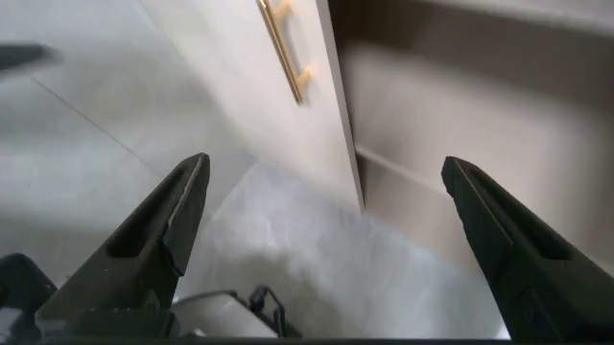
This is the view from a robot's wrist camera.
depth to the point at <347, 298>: 811 millimetres
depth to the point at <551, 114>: 478 millimetres
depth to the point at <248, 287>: 892 millimetres
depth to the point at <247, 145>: 950 millimetres
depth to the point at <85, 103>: 589 millimetres
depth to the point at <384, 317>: 768 millimetres
